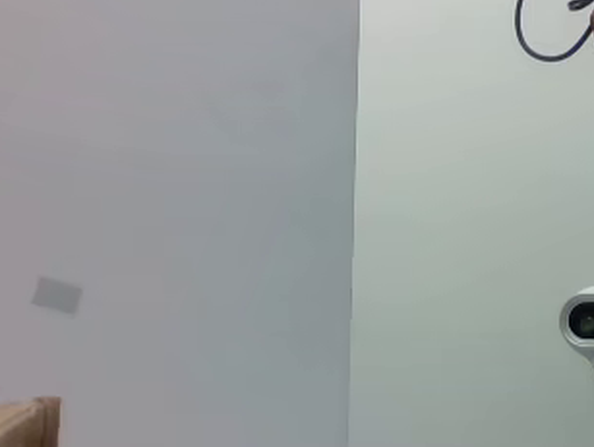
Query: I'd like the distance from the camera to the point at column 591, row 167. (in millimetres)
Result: 2308 millimetres
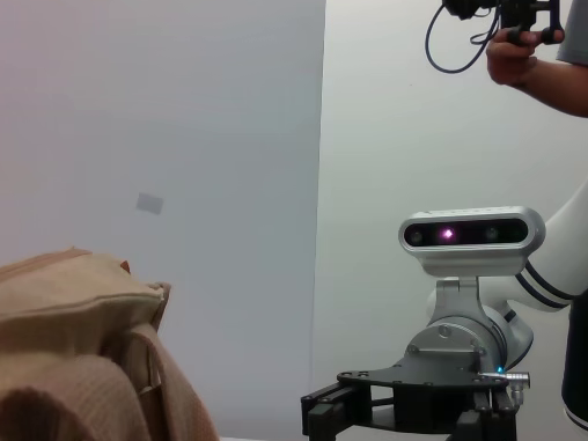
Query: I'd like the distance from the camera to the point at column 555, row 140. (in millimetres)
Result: 2306 millimetres
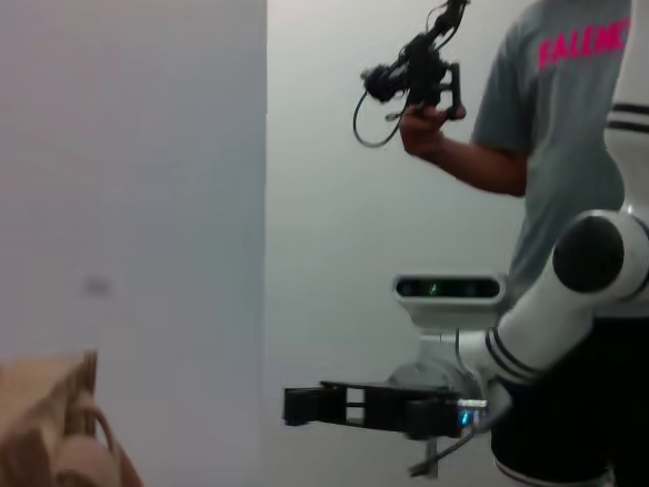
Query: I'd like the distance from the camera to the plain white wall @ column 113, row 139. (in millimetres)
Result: 915 millimetres
